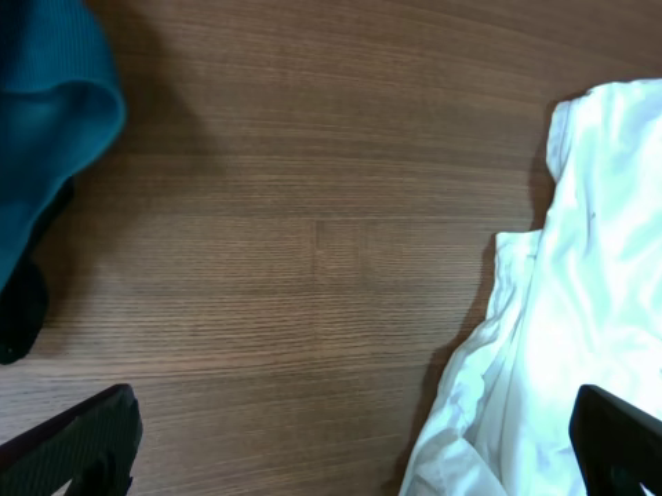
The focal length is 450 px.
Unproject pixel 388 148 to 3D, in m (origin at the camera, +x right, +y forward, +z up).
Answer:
(0.044, 0.337, 0.076)

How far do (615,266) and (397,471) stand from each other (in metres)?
0.26

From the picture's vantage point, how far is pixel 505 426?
326 mm

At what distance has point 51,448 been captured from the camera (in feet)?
0.24

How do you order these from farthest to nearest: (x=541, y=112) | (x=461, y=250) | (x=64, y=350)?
(x=541, y=112), (x=461, y=250), (x=64, y=350)

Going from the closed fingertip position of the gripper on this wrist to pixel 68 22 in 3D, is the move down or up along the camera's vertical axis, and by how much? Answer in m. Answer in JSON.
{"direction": "up", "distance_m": 0.126}

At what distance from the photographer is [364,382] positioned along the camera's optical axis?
30.3cm

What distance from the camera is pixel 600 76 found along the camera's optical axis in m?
0.42

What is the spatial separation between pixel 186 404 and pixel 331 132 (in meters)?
0.20

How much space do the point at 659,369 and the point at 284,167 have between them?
1.213ft

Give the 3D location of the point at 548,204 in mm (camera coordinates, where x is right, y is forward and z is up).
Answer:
(186, 372, 37)

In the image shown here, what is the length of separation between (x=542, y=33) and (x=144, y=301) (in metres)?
0.41

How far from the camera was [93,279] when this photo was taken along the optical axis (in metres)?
0.27

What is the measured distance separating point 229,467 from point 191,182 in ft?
0.58

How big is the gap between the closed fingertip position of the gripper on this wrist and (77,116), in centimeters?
18.2

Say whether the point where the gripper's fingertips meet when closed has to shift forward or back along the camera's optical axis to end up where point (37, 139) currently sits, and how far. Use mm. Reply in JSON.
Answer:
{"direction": "forward", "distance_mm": 100}

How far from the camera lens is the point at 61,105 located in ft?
0.64

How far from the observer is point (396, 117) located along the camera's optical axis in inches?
13.53

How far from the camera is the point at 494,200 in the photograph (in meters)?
0.36

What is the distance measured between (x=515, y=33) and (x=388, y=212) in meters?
0.22

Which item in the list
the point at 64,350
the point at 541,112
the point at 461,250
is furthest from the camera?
the point at 541,112

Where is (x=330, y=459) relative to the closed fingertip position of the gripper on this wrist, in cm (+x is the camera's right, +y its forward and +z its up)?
(-0.5, 19.3, -10.3)

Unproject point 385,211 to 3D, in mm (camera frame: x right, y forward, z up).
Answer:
(40, 328, 27)

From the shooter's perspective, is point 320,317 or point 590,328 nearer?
point 320,317

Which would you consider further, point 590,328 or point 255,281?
point 590,328

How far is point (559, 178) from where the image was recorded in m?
0.37
